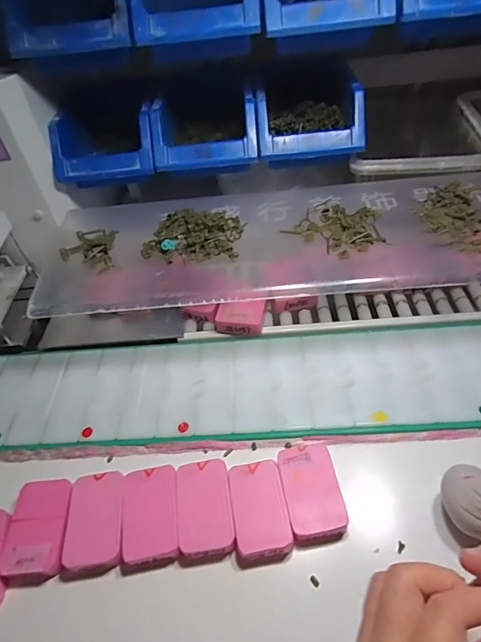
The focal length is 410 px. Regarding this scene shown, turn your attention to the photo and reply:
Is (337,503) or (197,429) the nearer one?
(337,503)

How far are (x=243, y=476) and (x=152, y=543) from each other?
0.09m

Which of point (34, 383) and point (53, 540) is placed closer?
point (53, 540)

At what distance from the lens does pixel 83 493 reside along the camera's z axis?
14.19 inches

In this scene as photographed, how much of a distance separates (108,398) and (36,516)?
0.403 ft

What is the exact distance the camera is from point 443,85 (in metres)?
0.58

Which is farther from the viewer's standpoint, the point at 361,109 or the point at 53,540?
the point at 361,109

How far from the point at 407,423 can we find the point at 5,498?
380 millimetres

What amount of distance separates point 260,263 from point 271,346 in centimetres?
14.1

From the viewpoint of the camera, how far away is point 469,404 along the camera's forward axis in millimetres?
396

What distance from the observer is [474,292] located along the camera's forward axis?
497mm

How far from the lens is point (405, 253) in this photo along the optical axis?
505 millimetres

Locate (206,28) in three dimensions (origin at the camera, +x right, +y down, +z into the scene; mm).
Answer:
(-33, -282, 395)

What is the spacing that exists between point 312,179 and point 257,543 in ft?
1.53

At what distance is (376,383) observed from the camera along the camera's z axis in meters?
0.42

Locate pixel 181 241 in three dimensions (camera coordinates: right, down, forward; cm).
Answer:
(-6.2, -8.3, 43.2)

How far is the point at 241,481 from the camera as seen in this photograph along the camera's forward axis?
0.35 metres

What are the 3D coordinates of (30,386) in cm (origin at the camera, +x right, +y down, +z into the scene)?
(-22.9, 7.2, 45.2)

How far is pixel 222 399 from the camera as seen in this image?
0.42m

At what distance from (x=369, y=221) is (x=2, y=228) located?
43.7 cm

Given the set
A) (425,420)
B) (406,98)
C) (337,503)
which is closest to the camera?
(337,503)

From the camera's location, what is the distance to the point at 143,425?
410mm

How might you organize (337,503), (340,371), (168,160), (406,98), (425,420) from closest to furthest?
1. (337,503)
2. (425,420)
3. (340,371)
4. (168,160)
5. (406,98)
